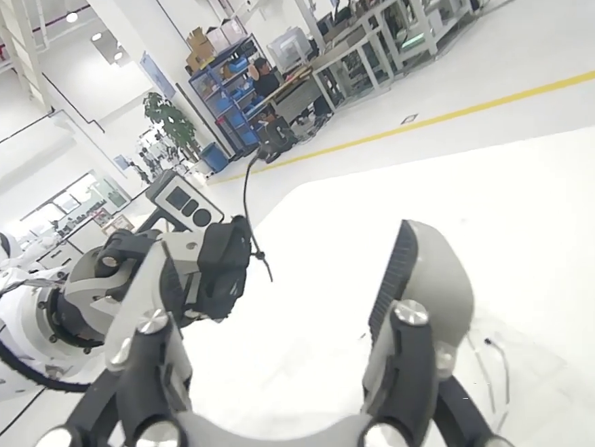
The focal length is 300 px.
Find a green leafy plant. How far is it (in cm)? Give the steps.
Position in the image: (161, 113)
Edge pixels: (146, 97), (199, 149)
Span in pixels = √((199 - 146)² + (149 - 97)²) = 74 px
Real span ≈ 137.4 cm
Distance from the camera = focal length × real span / span in pixels = 300 × 137.4 / 74 = 557.0 cm
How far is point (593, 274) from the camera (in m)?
0.26
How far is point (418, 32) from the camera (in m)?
3.60
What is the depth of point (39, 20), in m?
5.49
